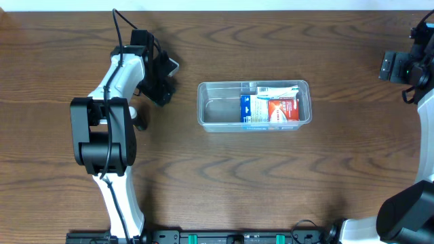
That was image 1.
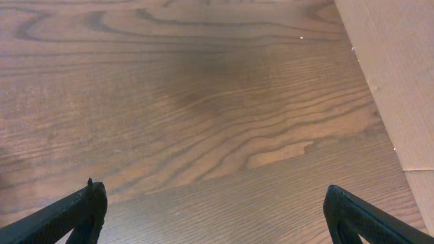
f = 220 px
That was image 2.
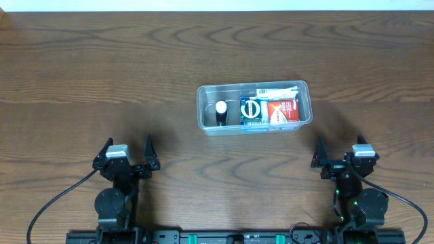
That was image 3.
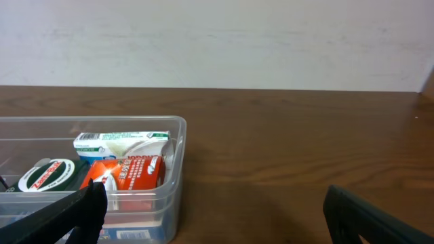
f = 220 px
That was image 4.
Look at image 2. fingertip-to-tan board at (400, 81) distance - 42.1 cm
